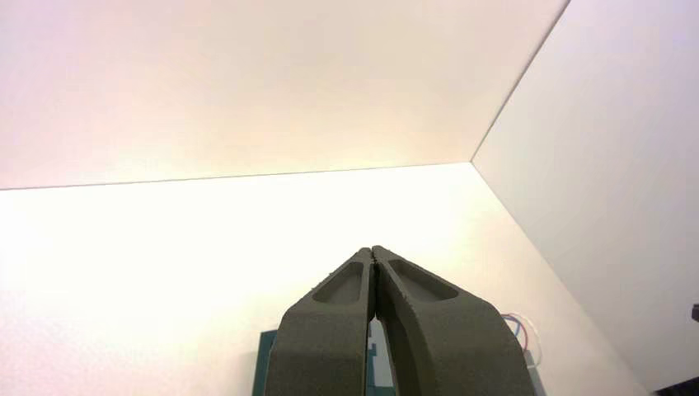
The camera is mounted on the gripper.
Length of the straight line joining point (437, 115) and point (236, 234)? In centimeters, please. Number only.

51.4

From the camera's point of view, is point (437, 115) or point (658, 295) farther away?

point (437, 115)

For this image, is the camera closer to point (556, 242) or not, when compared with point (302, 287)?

no

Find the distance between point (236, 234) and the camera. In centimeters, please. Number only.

64.5

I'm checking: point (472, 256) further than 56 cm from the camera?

yes

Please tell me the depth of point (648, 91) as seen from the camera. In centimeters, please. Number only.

60.0

